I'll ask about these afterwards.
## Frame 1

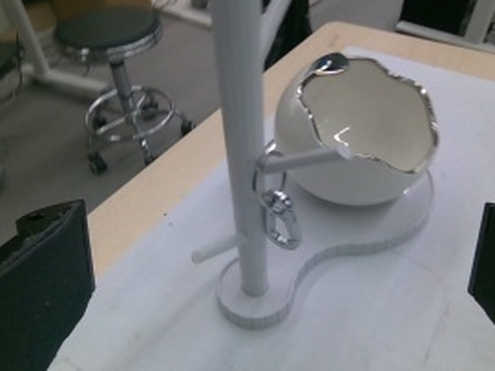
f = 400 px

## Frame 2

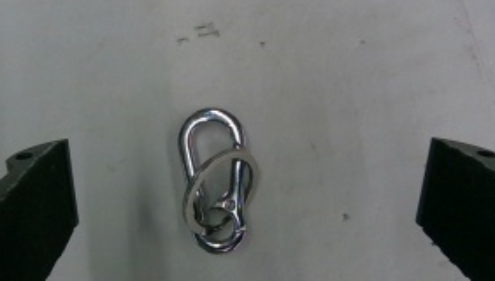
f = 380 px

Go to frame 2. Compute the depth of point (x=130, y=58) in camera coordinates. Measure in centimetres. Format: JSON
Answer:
{"value_cm": 13.5}
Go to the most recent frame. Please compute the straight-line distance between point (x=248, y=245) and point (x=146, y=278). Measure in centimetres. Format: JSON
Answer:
{"value_cm": 3.6}
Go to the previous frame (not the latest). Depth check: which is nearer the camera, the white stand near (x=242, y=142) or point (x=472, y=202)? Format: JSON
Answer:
{"value": "white stand near (x=242, y=142)"}
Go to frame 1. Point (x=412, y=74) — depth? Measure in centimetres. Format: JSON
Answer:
{"value_cm": 53.1}
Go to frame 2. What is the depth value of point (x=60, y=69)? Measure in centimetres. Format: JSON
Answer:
{"value_cm": 13.1}
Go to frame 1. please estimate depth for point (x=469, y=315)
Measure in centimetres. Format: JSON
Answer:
{"value_cm": 29.0}
